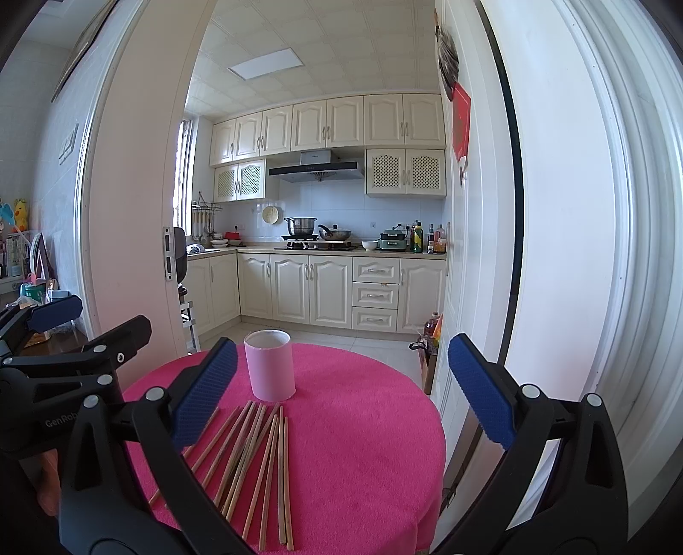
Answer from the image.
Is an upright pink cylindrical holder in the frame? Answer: yes
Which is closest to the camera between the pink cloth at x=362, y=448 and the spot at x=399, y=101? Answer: the pink cloth at x=362, y=448
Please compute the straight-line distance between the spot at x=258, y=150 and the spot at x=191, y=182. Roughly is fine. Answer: 0.9 m
